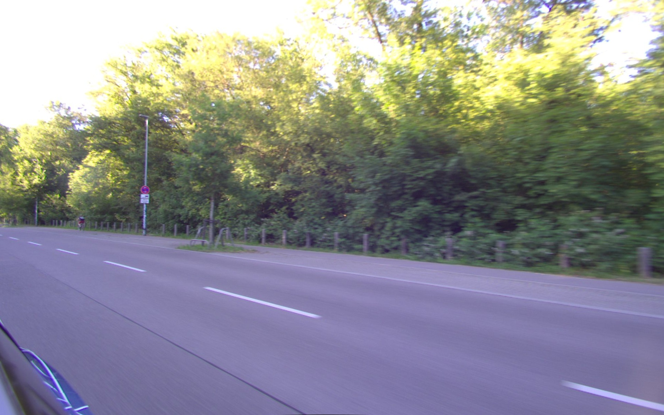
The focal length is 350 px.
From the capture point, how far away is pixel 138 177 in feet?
93.7

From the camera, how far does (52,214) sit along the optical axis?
44.2 meters

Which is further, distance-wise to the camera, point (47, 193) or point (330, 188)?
point (47, 193)

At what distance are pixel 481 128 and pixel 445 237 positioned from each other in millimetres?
4386

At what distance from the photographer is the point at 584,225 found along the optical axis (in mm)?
9091

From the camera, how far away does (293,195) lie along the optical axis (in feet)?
68.9

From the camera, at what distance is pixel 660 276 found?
823cm

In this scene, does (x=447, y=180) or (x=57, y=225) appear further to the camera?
(x=57, y=225)

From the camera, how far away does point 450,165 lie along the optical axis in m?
11.1

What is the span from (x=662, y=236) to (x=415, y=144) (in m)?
6.87

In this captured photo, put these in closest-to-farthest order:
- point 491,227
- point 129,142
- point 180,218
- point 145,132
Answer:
point 491,227
point 180,218
point 145,132
point 129,142

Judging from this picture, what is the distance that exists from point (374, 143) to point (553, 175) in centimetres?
758

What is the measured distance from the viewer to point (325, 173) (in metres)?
19.3

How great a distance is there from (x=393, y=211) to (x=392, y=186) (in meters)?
1.13

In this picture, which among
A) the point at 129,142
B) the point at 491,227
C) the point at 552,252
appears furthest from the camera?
the point at 129,142

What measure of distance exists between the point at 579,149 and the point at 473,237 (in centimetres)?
373

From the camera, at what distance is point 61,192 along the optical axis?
47505mm

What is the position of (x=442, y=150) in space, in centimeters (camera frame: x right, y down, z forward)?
(456, -213, 1354)

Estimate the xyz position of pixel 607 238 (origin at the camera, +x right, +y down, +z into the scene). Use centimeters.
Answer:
(671, 75, 826)

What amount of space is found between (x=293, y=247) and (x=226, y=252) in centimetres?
382

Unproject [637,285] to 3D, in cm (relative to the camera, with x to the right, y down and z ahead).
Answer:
(676, 166, 750)

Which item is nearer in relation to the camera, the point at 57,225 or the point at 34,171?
the point at 57,225

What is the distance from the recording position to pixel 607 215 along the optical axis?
383 inches
